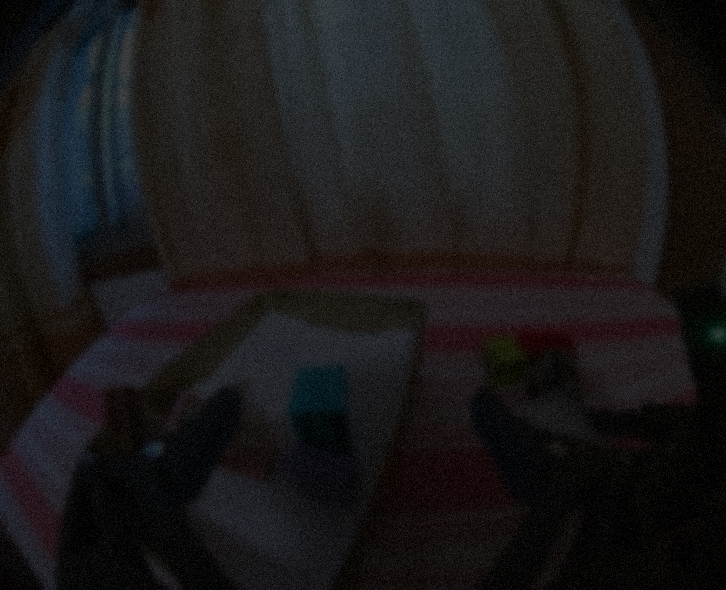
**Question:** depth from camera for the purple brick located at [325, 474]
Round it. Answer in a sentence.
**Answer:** The z-distance from the camera to the purple brick located at [325, 474] is 13 cm.

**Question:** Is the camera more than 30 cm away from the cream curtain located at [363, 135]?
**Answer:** yes

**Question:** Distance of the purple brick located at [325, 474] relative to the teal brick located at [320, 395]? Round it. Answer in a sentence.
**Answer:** distance from the teal brick located at [320, 395] to the purple brick located at [325, 474] is roughly 5 cm

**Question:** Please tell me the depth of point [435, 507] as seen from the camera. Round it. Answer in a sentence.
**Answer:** Looking through the camera, point [435, 507] is about 14 cm away.

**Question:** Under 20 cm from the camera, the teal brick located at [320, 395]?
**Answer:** yes

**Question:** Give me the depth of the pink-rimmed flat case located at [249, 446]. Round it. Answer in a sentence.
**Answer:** The pink-rimmed flat case located at [249, 446] has a depth from the camera of 16 cm.

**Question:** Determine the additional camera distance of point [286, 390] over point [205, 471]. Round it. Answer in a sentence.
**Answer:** Point [286, 390] is farther from the camera than point [205, 471] by 17 cm.

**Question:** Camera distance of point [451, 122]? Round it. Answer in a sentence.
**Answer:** Point [451, 122] is at a depth of 35 cm.

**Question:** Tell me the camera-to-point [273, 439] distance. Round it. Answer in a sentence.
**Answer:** From where the picture was taken, point [273, 439] is about 19 cm away.

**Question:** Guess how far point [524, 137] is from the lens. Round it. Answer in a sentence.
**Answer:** Point [524, 137] lies at roughly 33 cm from the camera.

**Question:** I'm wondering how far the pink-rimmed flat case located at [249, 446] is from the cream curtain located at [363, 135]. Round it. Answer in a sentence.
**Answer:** The direct distance between the cream curtain located at [363, 135] and the pink-rimmed flat case located at [249, 446] works out to 44 cm.

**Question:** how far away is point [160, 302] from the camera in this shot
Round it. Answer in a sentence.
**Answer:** Point [160, 302] appears at a camera distance of 46 cm.

